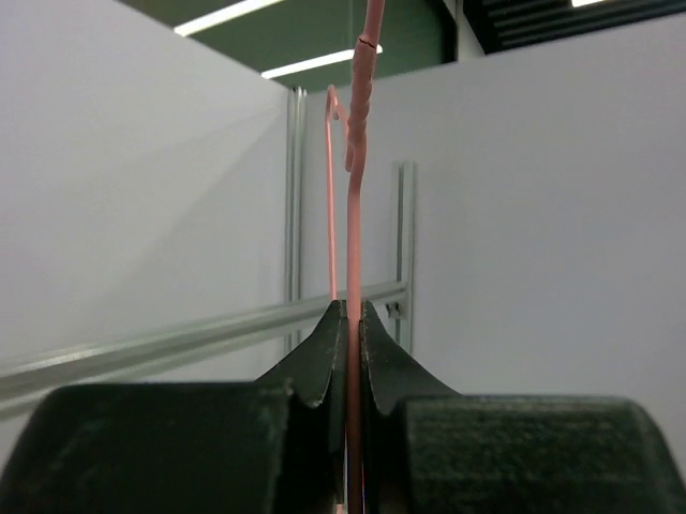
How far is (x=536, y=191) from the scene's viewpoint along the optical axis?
27.44 inches

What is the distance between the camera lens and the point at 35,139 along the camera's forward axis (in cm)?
51.6

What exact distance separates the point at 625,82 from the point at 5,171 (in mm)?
860

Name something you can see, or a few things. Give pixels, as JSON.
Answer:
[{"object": "wire", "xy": [356, 214]}]

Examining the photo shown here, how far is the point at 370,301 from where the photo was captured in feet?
2.119

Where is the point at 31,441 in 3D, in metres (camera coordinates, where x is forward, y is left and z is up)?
(0.032, 0.024, -0.014)

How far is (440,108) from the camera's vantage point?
0.777m

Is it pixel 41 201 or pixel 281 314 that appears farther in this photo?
pixel 41 201

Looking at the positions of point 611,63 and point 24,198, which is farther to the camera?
point 611,63

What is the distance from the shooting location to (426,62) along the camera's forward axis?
2941mm

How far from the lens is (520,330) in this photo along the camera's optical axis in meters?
0.715

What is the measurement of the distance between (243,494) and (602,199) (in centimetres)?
74.9

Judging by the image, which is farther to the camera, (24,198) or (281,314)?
(24,198)

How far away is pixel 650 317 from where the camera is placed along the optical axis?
0.625 m

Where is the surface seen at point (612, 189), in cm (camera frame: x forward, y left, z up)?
(64.3, -41.0, 10.7)

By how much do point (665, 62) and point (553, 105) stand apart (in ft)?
0.502

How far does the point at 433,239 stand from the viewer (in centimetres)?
78.9

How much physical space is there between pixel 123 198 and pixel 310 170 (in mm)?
426
